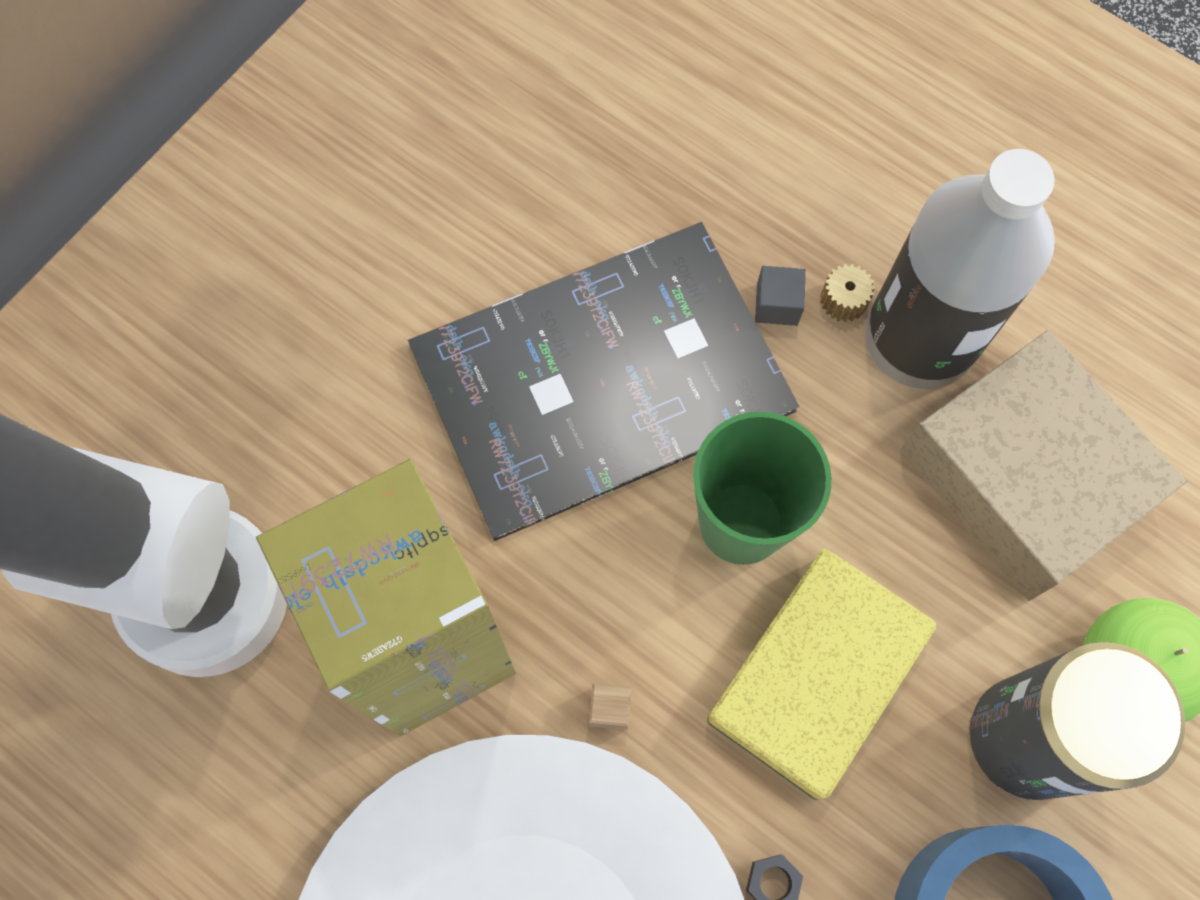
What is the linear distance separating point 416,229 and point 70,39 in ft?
0.732

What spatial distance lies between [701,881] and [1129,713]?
229 millimetres

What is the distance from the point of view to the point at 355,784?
0.676m

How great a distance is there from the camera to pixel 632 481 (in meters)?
0.729

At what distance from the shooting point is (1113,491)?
67.9cm

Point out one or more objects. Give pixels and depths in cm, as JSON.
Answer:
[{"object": "box", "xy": [1040, 465], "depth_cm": 68.4}, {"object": "bottle", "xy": [963, 271], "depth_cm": 62.1}]

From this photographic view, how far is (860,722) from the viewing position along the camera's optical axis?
0.662 meters

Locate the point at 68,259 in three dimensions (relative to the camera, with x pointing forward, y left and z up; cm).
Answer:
(77.2, 32.7, 11.7)

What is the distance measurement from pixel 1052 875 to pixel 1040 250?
0.316m

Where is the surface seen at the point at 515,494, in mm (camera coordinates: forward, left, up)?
(718, 48, -25)

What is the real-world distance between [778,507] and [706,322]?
0.120 m

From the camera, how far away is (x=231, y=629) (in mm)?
667

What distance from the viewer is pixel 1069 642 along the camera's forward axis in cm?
70.2

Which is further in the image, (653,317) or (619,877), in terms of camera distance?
(653,317)

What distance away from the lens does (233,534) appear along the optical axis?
68.3cm

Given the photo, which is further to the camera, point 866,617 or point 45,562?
point 866,617

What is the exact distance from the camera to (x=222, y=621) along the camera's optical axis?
2.193ft

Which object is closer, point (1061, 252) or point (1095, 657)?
point (1095, 657)
